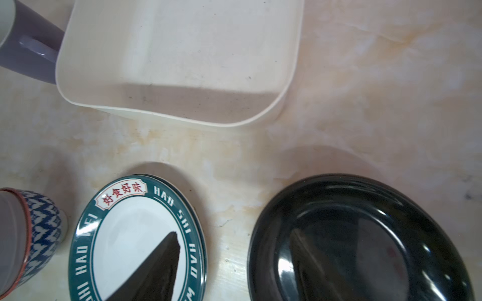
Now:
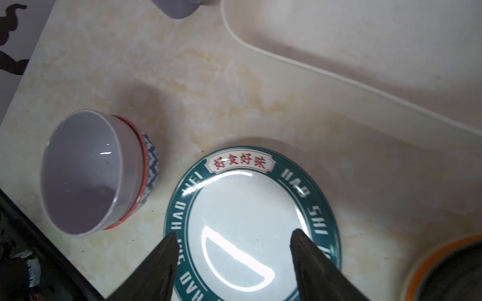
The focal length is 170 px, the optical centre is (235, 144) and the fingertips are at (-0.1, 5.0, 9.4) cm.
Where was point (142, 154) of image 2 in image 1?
[24, 215]
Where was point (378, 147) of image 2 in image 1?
[226, 144]
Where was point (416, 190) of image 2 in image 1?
[257, 169]
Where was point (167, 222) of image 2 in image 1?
[70, 270]
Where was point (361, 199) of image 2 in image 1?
[223, 190]
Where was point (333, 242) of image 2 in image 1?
[197, 237]
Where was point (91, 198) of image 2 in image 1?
out of view
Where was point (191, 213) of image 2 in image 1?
[94, 252]
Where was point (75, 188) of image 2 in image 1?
out of view
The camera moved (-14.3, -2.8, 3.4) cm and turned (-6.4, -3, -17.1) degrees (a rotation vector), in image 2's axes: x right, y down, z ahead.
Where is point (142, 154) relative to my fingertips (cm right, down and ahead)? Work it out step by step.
Match in image 1: (24, 215)
Lens distortion: small
Without the rotation = (24, 215) rotated by (6.4, 3, 17.1) degrees = (41, 133)
Shift in x = 41 − 142 = -101 px
Pixels from centre = 41 − 235 = -194 px
Depth = (focal length × move right − pixels from centre × move ahead) / shift = (170 × (-14.3) − (-194) × 3.4) / (-101) = (-2431 − (-659.6)) / (-101) = -1771.4 / (-101) = 17.5 cm
Right of the camera = (x − centre x) × depth / focal length = (142 − 235) × 17.5 / 170 = -9.6 cm
Down from the camera = (y − centre y) × depth / focal length = (154 − 144) × 17.5 / 170 = 1.0 cm
Offset = (right, down, depth) − fingertips = (-9.6, 1.0, 17.5) − (-0.1, 5.0, 9.4) = (-9.5, -4.0, 8.1) cm
Between the fingers? no
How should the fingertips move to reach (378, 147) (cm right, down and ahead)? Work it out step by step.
Match in image 1: (226, 144)
Lens distortion: small
Without the rotation = (226, 144) rotated by (6.4, 3, 17.1) degrees = (238, 124)
Shift in x = 238 − 378 = -140 px
Pixels from centre = 238 − 235 = 3 px
Depth = (focal length × move right − pixels from centre × move ahead) / shift = (170 × (-14.3) − 3 × 3.4) / (-140) = (-2431 − 10.2) / (-140) = -2441.2 / (-140) = 17.4 cm
Right of the camera = (x − centre x) × depth / focal length = (378 − 235) × 17.4 / 170 = 14.6 cm
Down from the camera = (y − centre y) × depth / focal length = (147 − 144) × 17.4 / 170 = 0.3 cm
Offset = (right, down, depth) − fingertips = (14.6, 0.3, 17.4) − (-0.1, 5.0, 9.4) = (14.7, -4.7, 8.0) cm
Between the fingers? no
